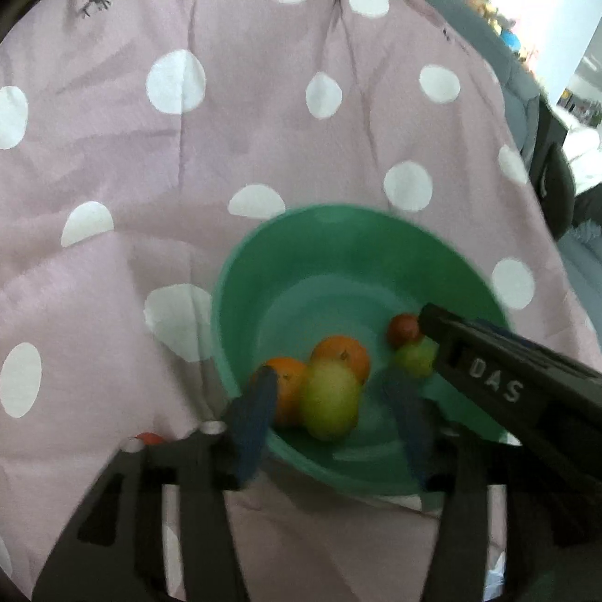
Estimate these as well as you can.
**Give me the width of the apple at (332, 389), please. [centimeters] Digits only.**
3.3

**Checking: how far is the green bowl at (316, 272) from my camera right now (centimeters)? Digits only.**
24.5

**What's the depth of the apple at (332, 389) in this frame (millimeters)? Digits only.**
148

